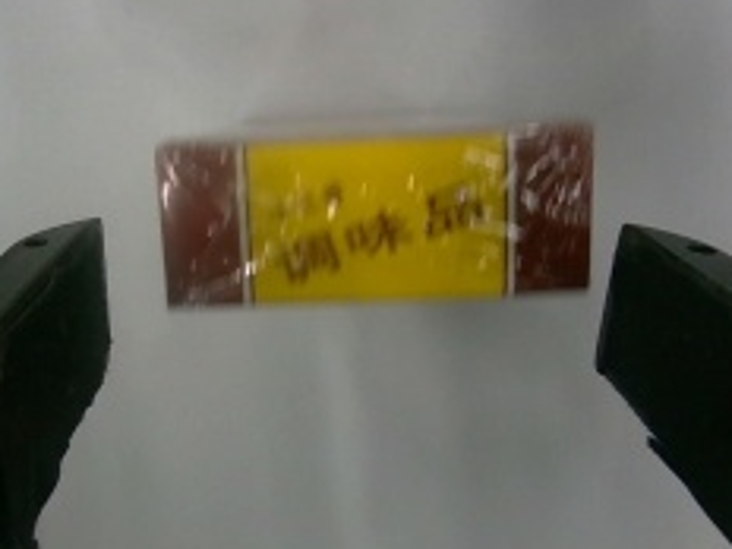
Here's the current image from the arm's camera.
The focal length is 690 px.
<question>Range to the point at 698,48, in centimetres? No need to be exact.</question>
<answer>21cm</answer>
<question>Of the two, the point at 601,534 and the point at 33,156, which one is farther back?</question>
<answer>The point at 601,534</answer>
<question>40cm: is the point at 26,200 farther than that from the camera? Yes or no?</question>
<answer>No</answer>
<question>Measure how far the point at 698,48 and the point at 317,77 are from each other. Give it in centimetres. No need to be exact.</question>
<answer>12cm</answer>
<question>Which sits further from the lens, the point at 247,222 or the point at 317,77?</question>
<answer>The point at 317,77</answer>
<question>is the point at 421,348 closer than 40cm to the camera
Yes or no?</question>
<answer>Yes</answer>
